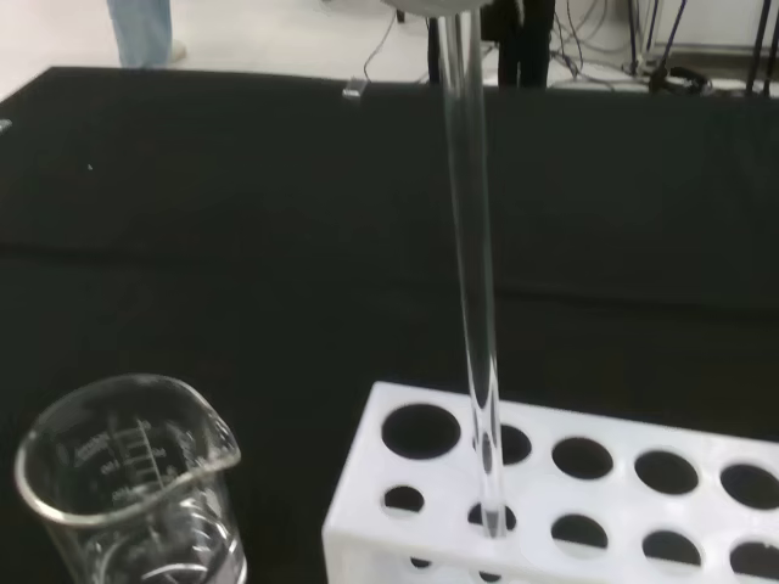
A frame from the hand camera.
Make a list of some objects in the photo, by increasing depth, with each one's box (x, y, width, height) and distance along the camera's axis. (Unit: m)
- white test tube rack: [323, 383, 456, 201]; 0.252 m
- clear glass beaker: [15, 375, 232, 209]; 0.313 m

